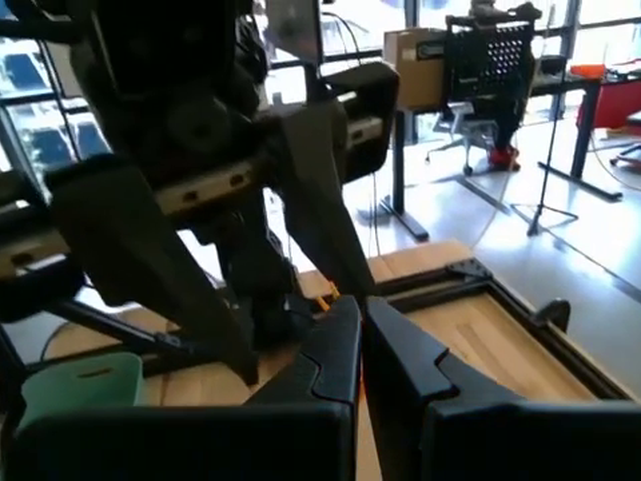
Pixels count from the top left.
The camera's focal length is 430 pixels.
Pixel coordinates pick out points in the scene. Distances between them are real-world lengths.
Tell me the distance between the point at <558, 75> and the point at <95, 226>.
281.2 cm
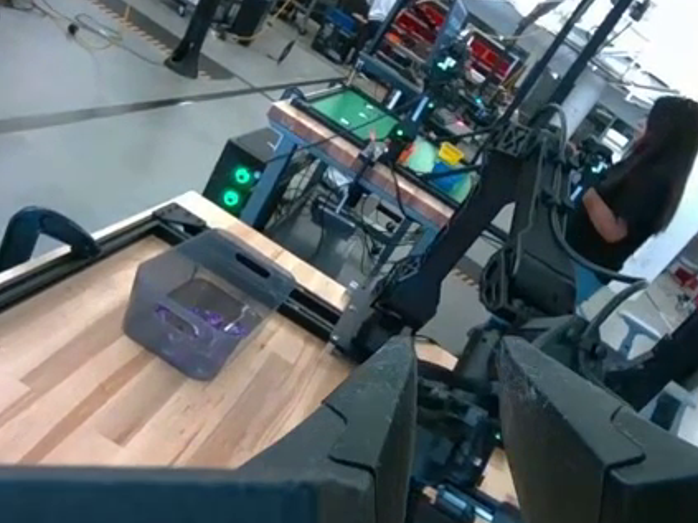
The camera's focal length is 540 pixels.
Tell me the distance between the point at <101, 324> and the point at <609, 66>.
492.8 cm
